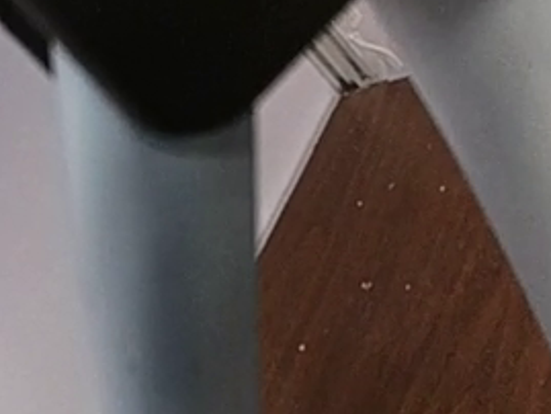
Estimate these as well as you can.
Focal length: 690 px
(1) Compared to the point at <476, 269>, how much farther from the lens is the point at <295, 91> (millimeters)?
Solution: 257 millimeters
(2) Compared to the point at <160, 93>, how much farther from the lens is the point at <445, 392> (millimeters)?
Solution: 314 millimeters
(3) Compared to the point at <439, 378>, how much farther from the lens is the point at <361, 228> (millimeters)?
Solution: 136 millimeters
(4) Checking: how far is the point at <416, 357> from my camera right now (millimeters)?
Solution: 382 millimeters
(5) How distant is the point at <439, 378> from the point at <416, 357> (millimeters)?
Solution: 23 millimeters
(6) Kindly provide the distance between the point at <295, 91> and the point at <160, 93>. [millimeters]
Solution: 625 millimeters
(7) dist the point at <361, 228> to the point at <476, 269> (millimeters)?
Solution: 117 millimeters
